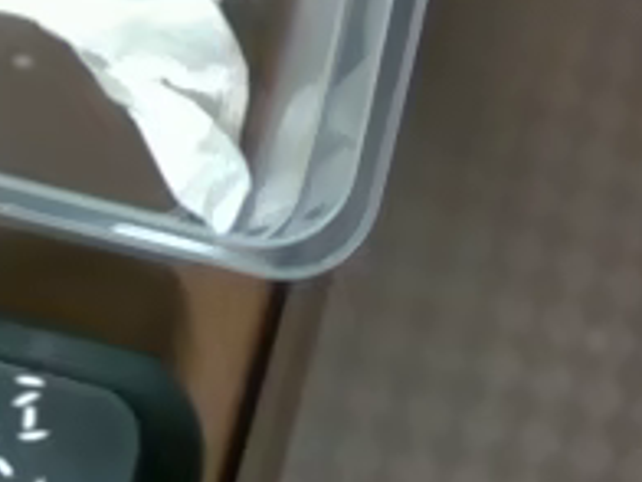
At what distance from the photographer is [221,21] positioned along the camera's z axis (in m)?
0.281

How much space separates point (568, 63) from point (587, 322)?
0.265 ft

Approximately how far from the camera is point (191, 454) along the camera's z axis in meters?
0.285

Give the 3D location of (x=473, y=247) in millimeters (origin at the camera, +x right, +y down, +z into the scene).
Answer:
(45, 2, 319)

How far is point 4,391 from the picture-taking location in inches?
10.83

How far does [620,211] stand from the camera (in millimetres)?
335

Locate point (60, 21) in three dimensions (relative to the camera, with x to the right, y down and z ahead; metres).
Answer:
(-0.069, -0.058, 0.276)

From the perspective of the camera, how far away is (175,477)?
0.285 meters

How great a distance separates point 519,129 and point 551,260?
41 millimetres

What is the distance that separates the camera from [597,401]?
1.066 ft

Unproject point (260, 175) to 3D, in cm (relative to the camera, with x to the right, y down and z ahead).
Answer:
(-1.7, -1.8, 28.6)

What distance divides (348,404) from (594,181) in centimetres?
10.5

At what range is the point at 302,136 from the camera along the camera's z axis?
0.257 meters

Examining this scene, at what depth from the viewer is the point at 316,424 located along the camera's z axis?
0.299m

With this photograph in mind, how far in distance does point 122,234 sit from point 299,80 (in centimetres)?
10.1

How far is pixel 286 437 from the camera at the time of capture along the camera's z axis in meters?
0.296

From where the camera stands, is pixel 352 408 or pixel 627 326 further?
pixel 627 326

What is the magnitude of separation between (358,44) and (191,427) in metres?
0.114

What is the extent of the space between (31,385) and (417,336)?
4.30 inches
